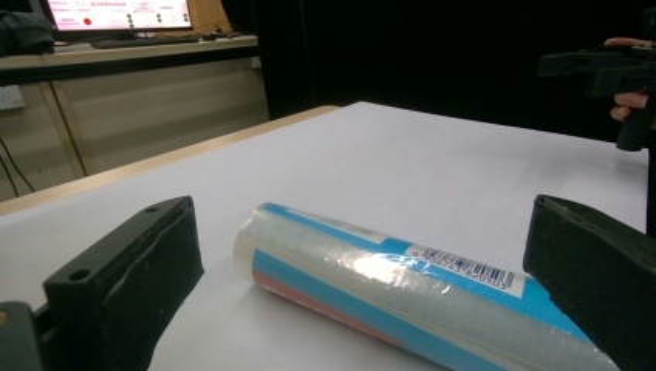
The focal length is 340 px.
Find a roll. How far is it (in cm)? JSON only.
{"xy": [466, 313], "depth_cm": 16.3}
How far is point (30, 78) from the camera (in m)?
1.11
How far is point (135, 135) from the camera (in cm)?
147.8
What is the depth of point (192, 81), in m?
1.59
